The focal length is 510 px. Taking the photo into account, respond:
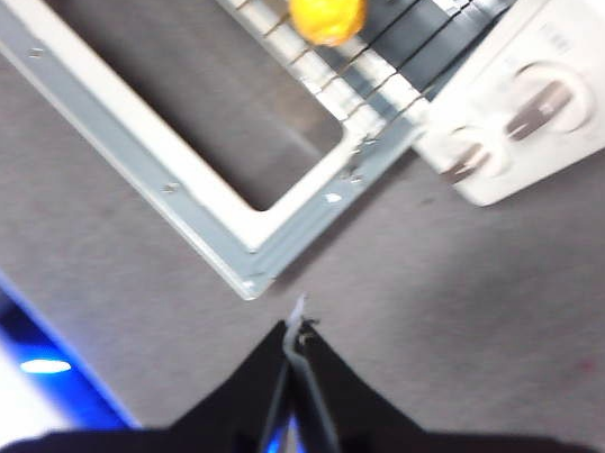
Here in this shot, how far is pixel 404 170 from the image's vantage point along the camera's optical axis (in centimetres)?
38.3

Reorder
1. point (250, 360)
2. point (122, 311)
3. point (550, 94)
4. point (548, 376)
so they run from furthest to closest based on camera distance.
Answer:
point (548, 376)
point (122, 311)
point (550, 94)
point (250, 360)

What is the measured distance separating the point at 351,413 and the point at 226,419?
0.020 meters

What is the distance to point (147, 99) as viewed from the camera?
368 millimetres

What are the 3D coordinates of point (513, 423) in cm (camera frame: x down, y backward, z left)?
(13.7, -35.4, -14.6)

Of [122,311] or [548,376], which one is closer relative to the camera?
[122,311]

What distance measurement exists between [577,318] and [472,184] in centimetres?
13.5

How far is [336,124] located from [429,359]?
184 millimetres

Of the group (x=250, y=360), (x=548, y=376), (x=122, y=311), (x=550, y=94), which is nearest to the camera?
(x=250, y=360)

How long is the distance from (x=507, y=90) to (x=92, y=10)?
29.7cm

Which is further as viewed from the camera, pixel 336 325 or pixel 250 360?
pixel 336 325

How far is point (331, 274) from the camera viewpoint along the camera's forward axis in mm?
361

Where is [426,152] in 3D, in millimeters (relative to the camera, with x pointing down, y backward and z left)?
(-51, -353, -86)

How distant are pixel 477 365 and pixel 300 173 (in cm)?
18.6

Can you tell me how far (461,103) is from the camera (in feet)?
0.940

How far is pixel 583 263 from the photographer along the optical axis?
1.255 ft

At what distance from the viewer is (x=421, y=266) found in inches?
14.52

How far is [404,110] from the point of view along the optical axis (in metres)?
0.338

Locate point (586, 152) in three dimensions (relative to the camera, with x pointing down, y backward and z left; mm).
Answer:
(-35, -242, -133)

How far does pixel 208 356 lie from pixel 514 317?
0.219 m

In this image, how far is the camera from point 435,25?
0.385m

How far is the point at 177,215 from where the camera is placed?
0.311 metres

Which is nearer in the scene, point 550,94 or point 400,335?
point 550,94
